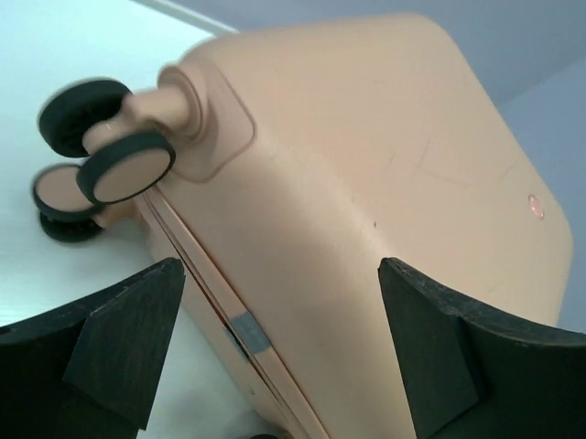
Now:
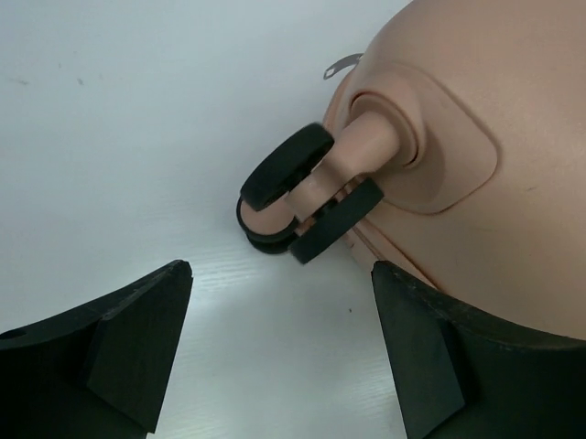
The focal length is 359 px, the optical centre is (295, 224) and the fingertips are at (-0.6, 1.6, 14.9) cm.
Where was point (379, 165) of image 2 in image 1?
[170, 123]
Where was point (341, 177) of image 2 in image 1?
[132, 117]
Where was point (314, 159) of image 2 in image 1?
[112, 109]
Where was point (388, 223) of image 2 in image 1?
[175, 194]
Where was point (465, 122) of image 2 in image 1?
[235, 104]
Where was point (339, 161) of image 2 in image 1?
[132, 105]
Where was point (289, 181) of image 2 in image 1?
[86, 123]
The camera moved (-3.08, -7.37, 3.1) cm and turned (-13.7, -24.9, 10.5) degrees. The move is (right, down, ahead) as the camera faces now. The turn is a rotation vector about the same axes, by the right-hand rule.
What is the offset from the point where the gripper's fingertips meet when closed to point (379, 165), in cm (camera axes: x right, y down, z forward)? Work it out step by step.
In image 1: (170, 123)
Lens distortion: small
Corrected for the turn = (170, 123) rotated by (13.7, 24.9, -10.5) degrees = (302, 43)
Parallax in y = 43 - 165 = -122 px
Pixels from centre = 43 - 224 = -181 px
Depth = (focal length * move down - pixels from centre * move ahead) / parallax = (359 * (-7.37) - (-181) * 3.1) / (-122) = (-2645.83 - (-561.1)) / (-122) = -2084.73 / (-122) = 17.1 cm
Right of the camera = (x - centre x) * depth / focal length = (379 - 295) * 17.1 / 359 = 4.0 cm
Down from the camera = (y - centre y) * depth / focal length = (165 - 224) * 17.1 / 359 = -2.8 cm
Offset = (right, down, depth) - fingertips = (4.0, -2.8, 17.1) - (-0.6, 1.6, 14.9) = (4.6, -4.4, 2.2) cm
Between the fingers? no
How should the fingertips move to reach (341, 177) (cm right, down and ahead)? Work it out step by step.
In image 1: (132, 117)
Lens distortion: small
Corrected for the turn = (132, 117) rotated by (13.7, 24.9, -10.5) degrees = (267, 50)
Parallax in y = 50 - 177 = -127 px
Pixels from centre = 50 - 224 = -174 px
Depth = (focal length * move down - pixels from centre * move ahead) / parallax = (359 * (-7.37) - (-174) * 3.1) / (-127) = (-2645.83 - (-539.4)) / (-127) = -2106.43 / (-127) = 16.6 cm
Right of the camera = (x - centre x) * depth / focal length = (341 - 295) * 16.6 / 359 = 2.1 cm
Down from the camera = (y - centre y) * depth / focal length = (177 - 224) * 16.6 / 359 = -2.2 cm
Offset = (right, down, depth) - fingertips = (2.1, -2.2, 16.6) - (-0.6, 1.6, 14.9) = (2.7, -3.8, 1.7) cm
Between the fingers? no
